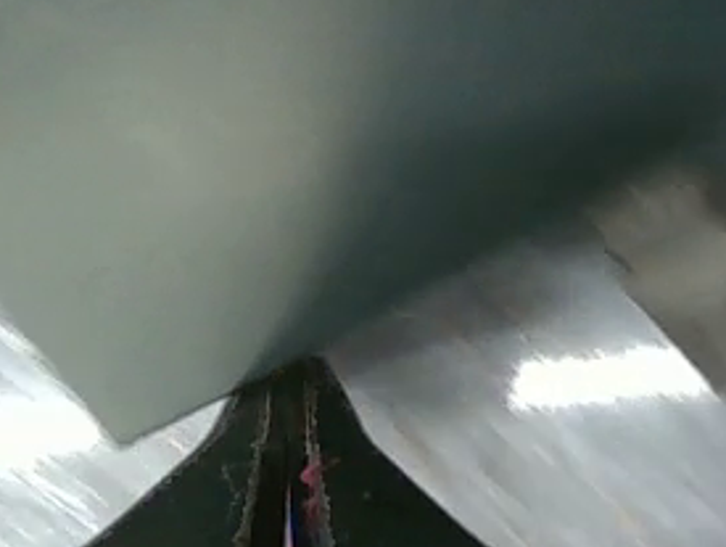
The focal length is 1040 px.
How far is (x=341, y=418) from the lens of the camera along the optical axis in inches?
4.55

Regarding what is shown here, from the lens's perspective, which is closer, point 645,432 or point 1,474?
point 645,432

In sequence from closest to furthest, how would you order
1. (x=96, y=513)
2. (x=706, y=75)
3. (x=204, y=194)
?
(x=706, y=75), (x=204, y=194), (x=96, y=513)

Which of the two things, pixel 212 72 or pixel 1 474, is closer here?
pixel 212 72

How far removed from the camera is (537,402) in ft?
0.488

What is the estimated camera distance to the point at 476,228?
13.2cm

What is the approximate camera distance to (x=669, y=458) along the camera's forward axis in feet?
0.489

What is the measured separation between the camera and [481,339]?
14.5 centimetres

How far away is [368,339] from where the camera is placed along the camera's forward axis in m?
0.149

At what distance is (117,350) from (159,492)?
0.063m

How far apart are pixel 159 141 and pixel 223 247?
0.055ft

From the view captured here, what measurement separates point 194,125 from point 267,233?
0.018m

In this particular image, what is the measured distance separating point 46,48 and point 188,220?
0.029 meters

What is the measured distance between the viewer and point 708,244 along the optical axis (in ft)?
0.430

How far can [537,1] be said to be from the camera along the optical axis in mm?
116

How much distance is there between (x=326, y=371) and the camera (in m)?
0.134

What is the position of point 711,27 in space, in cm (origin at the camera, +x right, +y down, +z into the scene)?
(3.8, -2.7, 11.4)

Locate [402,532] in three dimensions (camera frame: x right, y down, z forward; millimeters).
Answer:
(3, 21, 85)

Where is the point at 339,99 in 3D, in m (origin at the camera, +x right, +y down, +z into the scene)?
(-0.003, -0.022, 0.127)

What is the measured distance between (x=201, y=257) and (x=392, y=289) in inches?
1.05

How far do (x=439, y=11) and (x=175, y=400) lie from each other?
0.238 ft

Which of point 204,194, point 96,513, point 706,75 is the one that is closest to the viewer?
point 706,75
